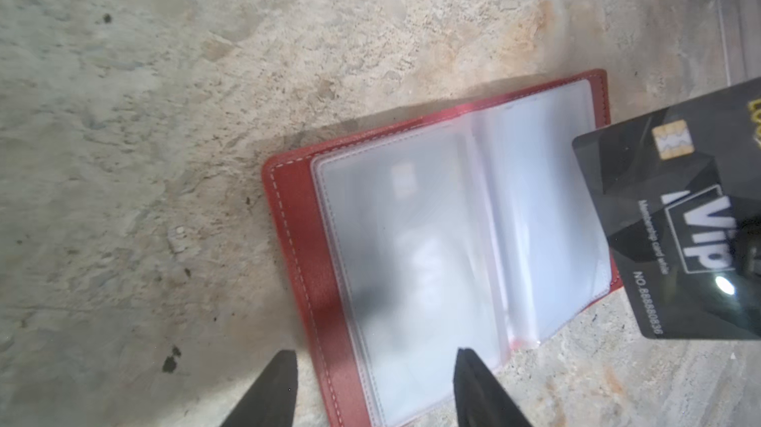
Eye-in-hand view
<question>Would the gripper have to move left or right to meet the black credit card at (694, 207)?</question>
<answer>right</answer>
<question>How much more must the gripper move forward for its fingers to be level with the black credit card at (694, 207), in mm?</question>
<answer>roughly 43mm</answer>
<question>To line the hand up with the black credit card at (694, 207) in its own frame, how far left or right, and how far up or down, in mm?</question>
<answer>right by 119mm; up by 21mm</answer>
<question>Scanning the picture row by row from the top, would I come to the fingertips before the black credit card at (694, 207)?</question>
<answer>no</answer>
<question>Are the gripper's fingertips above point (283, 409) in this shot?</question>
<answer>yes</answer>
